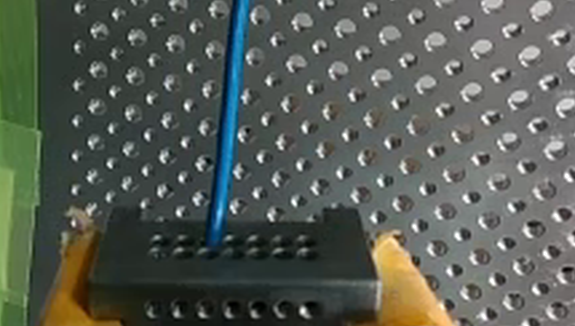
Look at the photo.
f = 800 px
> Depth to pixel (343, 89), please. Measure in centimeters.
Pixel (343, 89) sits about 38.1 centimeters away.
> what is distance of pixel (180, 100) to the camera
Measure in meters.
Roughly 0.398 meters from the viewpoint.
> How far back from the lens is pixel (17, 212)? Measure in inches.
17.4 inches from the camera.
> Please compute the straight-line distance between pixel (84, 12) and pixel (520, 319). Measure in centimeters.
approx 26.2 centimeters
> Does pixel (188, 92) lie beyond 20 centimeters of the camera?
Yes.
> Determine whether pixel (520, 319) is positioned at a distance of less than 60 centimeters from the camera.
Yes.
